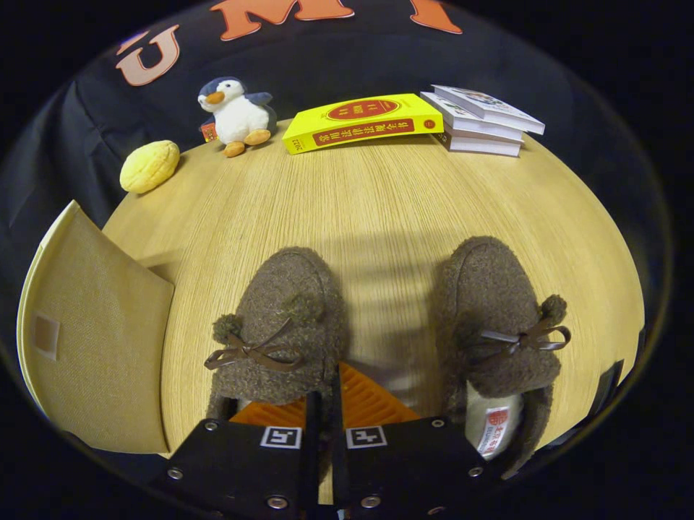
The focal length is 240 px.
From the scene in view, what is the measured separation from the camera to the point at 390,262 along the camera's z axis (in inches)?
8.74

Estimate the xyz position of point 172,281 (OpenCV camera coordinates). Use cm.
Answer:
(-22.0, 2.9, 24.1)

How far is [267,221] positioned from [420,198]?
0.188m

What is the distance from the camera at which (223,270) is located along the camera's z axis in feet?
0.789

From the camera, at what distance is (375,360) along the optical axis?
0.555ft

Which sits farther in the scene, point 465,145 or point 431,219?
point 465,145

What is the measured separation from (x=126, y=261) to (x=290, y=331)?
0.190m

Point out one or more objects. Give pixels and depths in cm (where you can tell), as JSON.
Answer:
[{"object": "storage box", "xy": [95, 339]}, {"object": "desk", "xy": [388, 209], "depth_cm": 26.2}]

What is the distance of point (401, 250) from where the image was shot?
228mm

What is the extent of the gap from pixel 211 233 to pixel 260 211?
77 millimetres

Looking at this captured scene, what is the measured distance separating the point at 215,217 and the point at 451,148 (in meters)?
0.388

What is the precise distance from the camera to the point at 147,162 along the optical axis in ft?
1.145

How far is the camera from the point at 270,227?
0.887 ft

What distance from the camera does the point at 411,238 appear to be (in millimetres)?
235

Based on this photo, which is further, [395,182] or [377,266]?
[395,182]

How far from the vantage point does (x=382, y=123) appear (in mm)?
308

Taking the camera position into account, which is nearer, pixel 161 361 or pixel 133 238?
pixel 161 361

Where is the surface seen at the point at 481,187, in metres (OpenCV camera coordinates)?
(0.185, -0.114, 0.272)
